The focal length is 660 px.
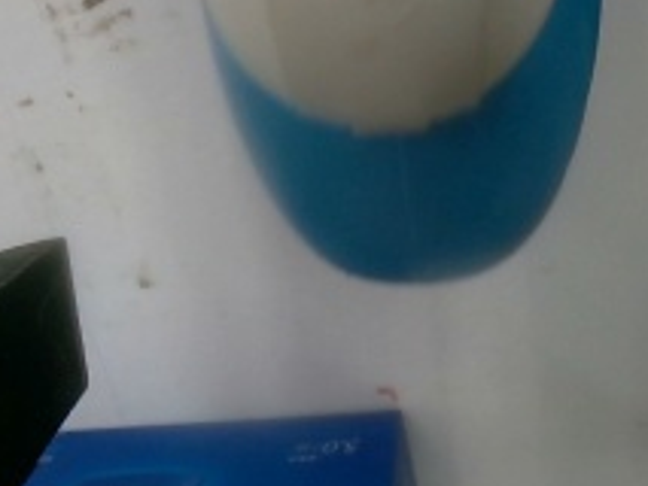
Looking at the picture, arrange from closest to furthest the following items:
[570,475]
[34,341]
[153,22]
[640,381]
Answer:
[34,341], [153,22], [640,381], [570,475]

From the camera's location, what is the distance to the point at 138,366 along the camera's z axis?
35.9 cm

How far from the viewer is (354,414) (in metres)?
0.34

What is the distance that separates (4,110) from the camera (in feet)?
1.05

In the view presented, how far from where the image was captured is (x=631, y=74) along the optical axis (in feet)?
0.88

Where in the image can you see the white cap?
(378, 1)

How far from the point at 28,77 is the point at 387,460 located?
245 mm

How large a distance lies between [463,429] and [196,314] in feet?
0.49

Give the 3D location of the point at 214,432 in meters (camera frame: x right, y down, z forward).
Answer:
(-0.058, 0.101, 0.352)

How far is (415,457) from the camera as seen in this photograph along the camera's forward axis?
350 millimetres

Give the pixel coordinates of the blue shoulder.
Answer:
(409, 198)

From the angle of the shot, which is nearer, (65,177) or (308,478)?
(308,478)

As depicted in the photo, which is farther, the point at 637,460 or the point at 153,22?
the point at 637,460

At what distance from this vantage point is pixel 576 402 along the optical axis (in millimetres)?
323

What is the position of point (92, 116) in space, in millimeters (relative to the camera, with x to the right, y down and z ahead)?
(-109, -60, 313)

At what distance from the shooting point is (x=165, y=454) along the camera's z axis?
1.123 ft

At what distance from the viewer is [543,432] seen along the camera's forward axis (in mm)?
332

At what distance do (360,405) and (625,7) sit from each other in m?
0.22

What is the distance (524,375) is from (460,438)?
0.163ft
